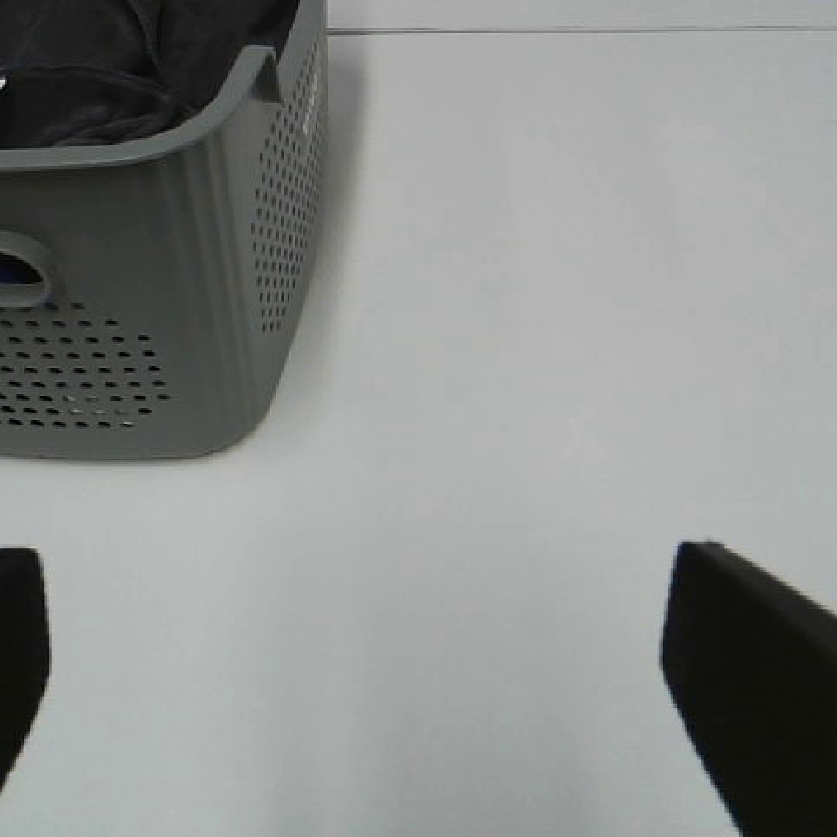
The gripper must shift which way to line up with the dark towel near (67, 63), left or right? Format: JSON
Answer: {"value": "left"}
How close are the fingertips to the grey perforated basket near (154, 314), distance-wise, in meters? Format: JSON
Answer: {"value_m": 0.236}
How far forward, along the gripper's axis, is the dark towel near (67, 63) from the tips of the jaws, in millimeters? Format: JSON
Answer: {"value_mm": 415}
